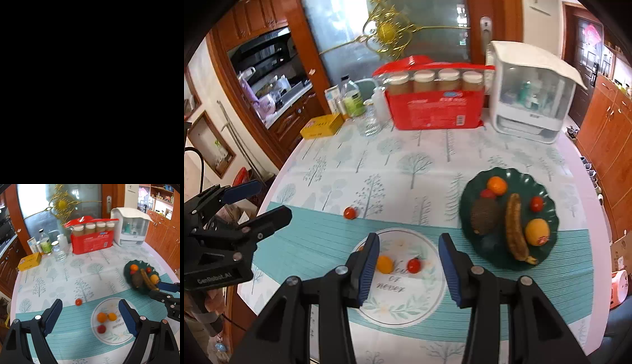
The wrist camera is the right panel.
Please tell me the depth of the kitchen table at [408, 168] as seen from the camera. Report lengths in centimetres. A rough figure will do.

44 cm

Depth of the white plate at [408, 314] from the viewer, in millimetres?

254 mm

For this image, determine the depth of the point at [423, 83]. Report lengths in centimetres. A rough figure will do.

38 cm

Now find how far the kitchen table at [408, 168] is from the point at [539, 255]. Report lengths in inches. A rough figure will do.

15 in

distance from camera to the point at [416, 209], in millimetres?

374 mm

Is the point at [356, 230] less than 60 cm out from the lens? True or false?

True

